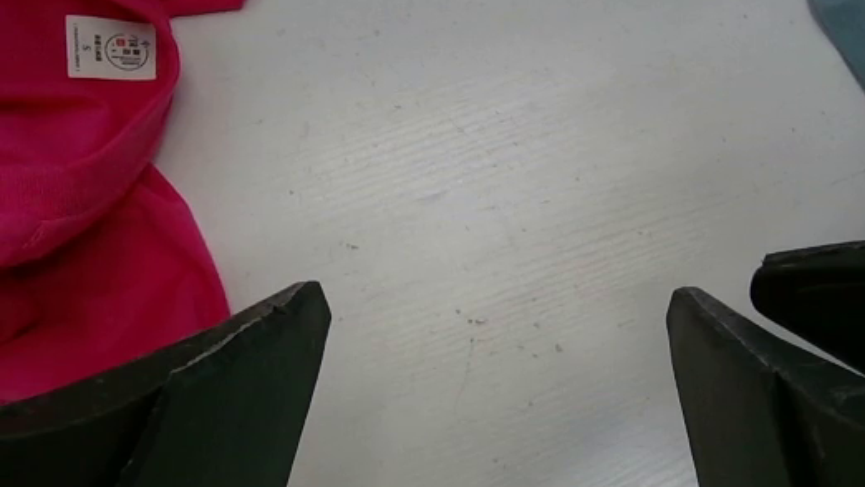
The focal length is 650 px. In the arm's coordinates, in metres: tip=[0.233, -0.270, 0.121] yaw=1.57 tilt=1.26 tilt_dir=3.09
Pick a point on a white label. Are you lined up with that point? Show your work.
White label: at (105, 47)
Where the gripper would land if it went straight down: (463, 371)
Gap right in the image ≈ -0.153 m
Gap up in the image ≈ 0.126 m
Image right, in the arm's axes = (cos(yaw), sin(yaw)) = (cos(1.57), sin(1.57)) = (0.001, 1.000)
Image up, in the arm's axes = (-sin(yaw), cos(yaw)) = (-1.000, 0.001)
Move = gap right × image right + gap up × image up = -0.153 × (0.001, 1.000) + 0.126 × (-1.000, 0.001) = (-0.126, -0.153) m
New position = tip + move = (0.233, -0.270) + (-0.126, -0.153) = (0.107, -0.423) m
Length of the move = √((-0.126)² + (-0.153)²) = 0.198 m
Lined up (within 0.02 m)? 0.198 ≥ 0.02, so no
